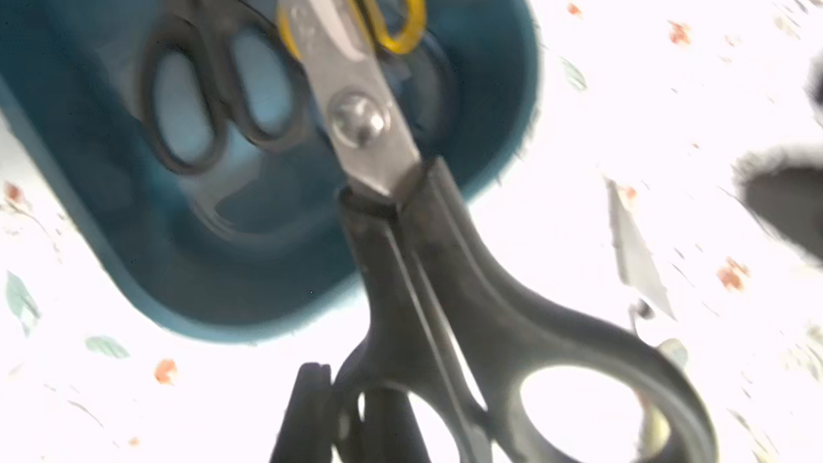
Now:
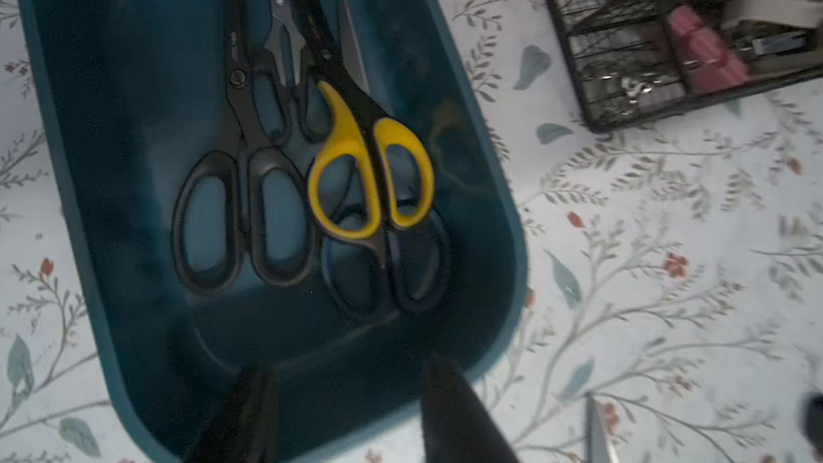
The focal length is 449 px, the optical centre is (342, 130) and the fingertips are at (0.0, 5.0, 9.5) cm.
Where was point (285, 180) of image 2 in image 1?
[255, 37]
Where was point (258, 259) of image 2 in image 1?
[246, 125]
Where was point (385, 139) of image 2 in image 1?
out of view
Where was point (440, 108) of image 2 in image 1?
out of view
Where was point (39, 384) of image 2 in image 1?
[45, 309]
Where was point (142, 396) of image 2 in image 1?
[163, 289]
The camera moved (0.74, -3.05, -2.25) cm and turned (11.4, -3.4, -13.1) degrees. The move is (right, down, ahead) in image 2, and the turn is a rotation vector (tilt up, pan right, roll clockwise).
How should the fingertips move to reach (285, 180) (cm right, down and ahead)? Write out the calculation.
In image 1: (255, 37)
Lens distortion: small, but non-square pixels can throw off triangulation
Depth by eye ~ 23.4 cm
Right of the camera = (x - centre x) * depth / focal length = (285 - 342) * 23.4 / 449 = -3.0 cm
Down from the camera = (y - centre y) * depth / focal length = (180 - 130) * 23.4 / 449 = 2.6 cm
From the fingertips = (right, down, depth) - fingertips = (-3.0, 2.6, 23.4) - (0.0, 5.0, 9.5) = (-3.0, -2.4, 13.9) cm
Between the fingers? no
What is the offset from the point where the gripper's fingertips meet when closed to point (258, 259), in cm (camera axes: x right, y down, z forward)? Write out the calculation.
In image 1: (246, 125)
Lens distortion: small, but non-square pixels can throw off triangulation
Depth by eye ~ 22.0 cm
Right of the camera ~ -4.1 cm
Down from the camera ~ 5.9 cm
From the fingertips = (right, down, depth) - fingertips = (-4.1, 5.9, 22.0) - (0.0, 5.0, 9.5) = (-4.1, 0.9, 12.5) cm
Between the fingers? no
